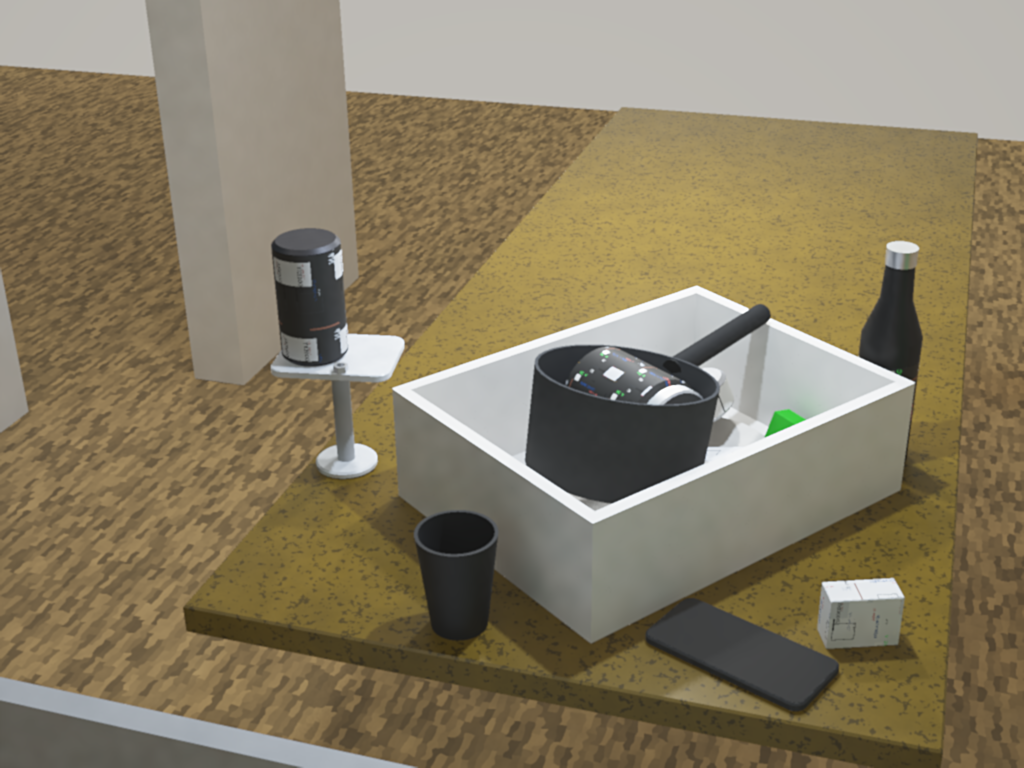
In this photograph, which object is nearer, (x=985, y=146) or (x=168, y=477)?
(x=168, y=477)

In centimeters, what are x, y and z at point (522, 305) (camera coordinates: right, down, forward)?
(1.4, -10.2, 178.9)

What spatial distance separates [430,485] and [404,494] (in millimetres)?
59

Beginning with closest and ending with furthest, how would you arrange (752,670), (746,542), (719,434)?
(752,670) < (746,542) < (719,434)

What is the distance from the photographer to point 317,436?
11.057ft

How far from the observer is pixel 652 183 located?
221.2 centimetres

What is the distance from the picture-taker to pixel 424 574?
114.6 centimetres

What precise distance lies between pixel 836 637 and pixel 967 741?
4.588 ft

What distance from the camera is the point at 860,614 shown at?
1137 millimetres

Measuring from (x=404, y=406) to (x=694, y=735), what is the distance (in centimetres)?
130.9

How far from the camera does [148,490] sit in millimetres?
3155

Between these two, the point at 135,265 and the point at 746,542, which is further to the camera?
the point at 135,265

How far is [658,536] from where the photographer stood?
1165 mm

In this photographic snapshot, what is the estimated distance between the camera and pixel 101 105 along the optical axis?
6.038m

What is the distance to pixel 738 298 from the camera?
180.0 centimetres

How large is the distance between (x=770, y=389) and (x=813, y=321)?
0.298 meters

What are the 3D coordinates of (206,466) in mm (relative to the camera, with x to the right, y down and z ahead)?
(-719, 194, 3248)
